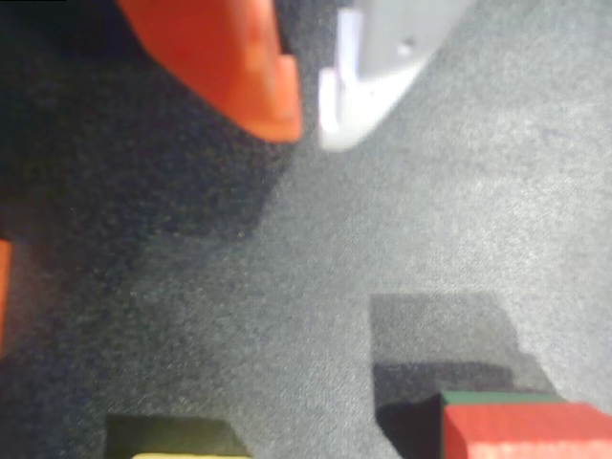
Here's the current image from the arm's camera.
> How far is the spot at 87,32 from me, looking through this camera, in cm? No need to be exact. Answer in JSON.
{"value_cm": 14}
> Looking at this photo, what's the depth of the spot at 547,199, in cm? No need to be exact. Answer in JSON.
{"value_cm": 16}
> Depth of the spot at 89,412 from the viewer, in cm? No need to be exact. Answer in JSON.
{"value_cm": 15}
